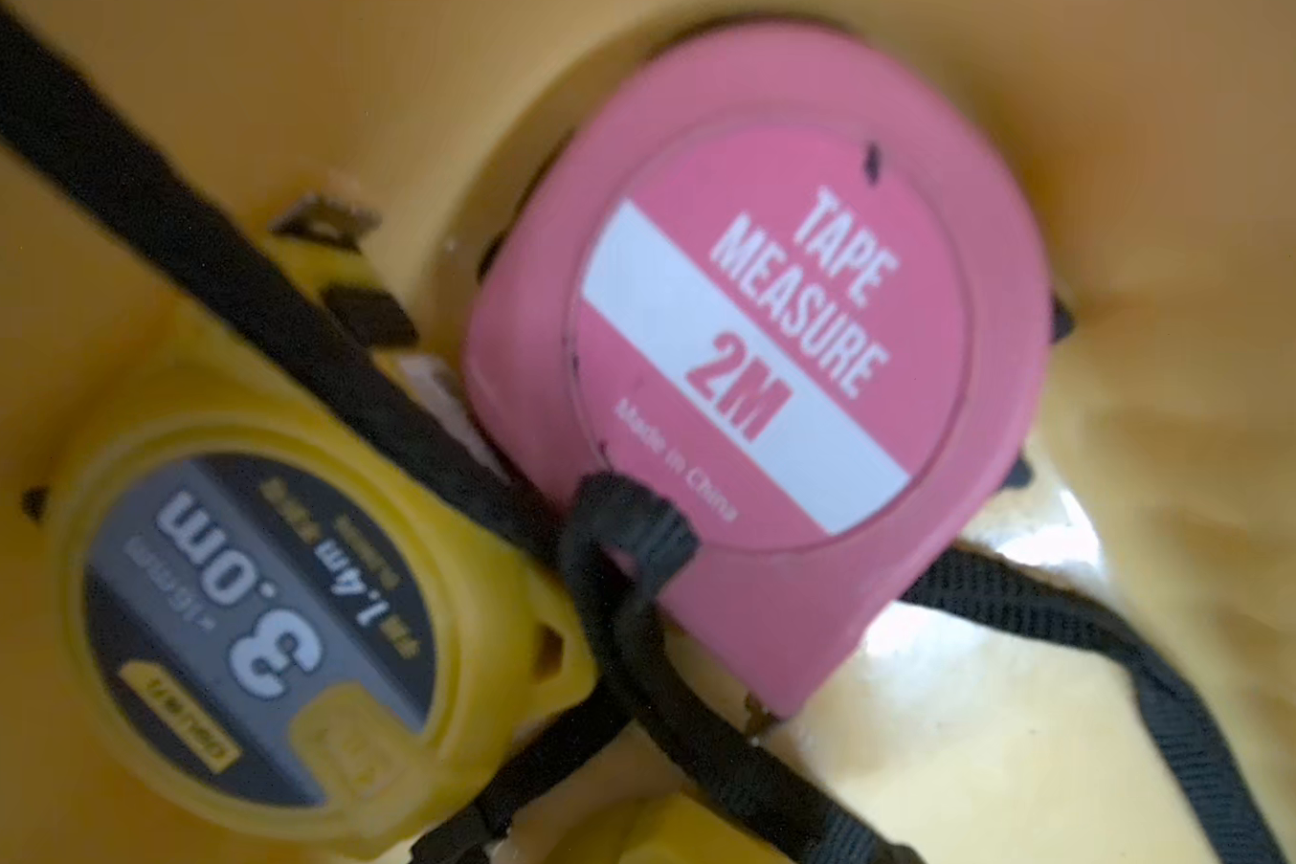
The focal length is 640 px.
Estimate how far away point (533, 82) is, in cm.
7.0
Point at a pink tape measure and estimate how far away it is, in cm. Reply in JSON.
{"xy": [764, 322], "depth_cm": 6.6}
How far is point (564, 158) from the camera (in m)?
0.07
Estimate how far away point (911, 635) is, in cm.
9.9
